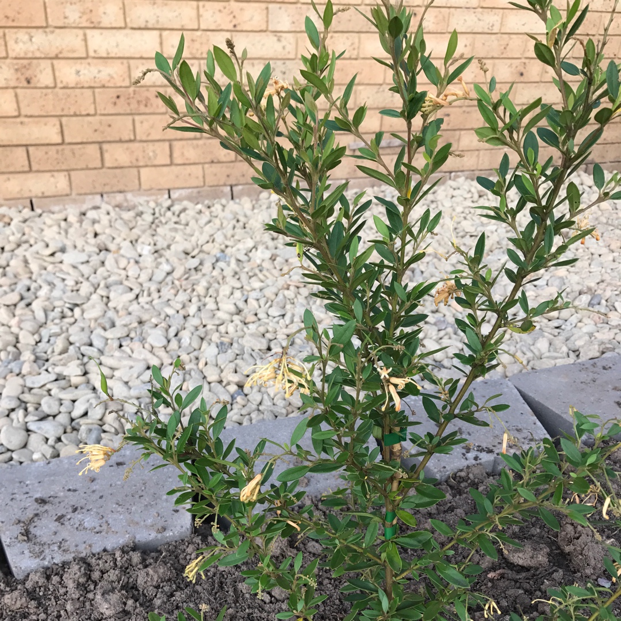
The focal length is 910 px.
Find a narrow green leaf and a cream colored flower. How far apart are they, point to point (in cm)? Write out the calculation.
Narrow green leaf: at (187, 79), depth ≈ 61.7 cm
Cream colored flower: at (282, 375), depth ≈ 65.9 cm
Offset in the image plane ≈ 21.3 cm
Depth offset = 65.9 − 61.7 = 4.2 cm
Straight-line distance = √(offset in the image plane² + depth offset²) = √(21.3² + 4.2²) = 21.7 cm
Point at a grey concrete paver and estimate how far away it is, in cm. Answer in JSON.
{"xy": [478, 435], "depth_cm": 110.8}
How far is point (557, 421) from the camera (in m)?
1.14
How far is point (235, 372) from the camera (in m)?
1.40
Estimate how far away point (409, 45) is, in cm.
65.9
